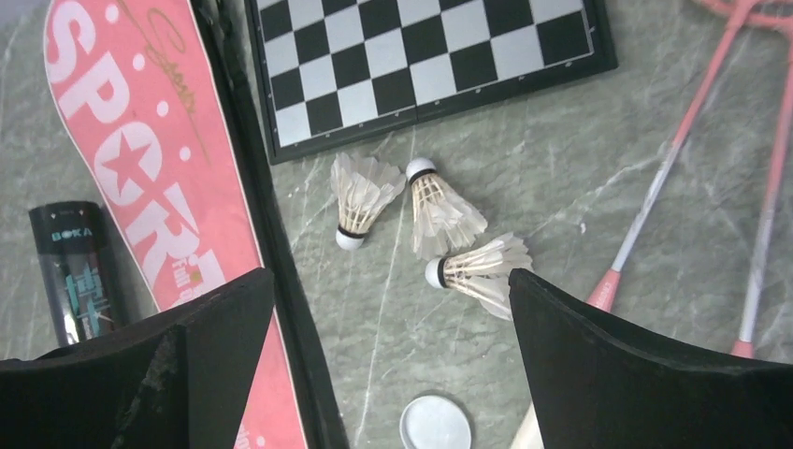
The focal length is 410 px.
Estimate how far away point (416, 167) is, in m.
0.351
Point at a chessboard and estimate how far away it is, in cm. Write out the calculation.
Location: (372, 65)
Endpoints: (258, 82), (610, 31)
Size in the image = sqrt((610 - 258)^2 + (82 - 31)^2) = 356 px
Physical size ≈ 31.9 cm
Depth = focal length * physical size / size in the image = 410 * 31.9 / 356 = 36.7 cm
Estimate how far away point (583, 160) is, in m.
0.327
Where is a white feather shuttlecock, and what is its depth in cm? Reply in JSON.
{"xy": [471, 273], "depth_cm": 31.9}
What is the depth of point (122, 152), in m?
0.475
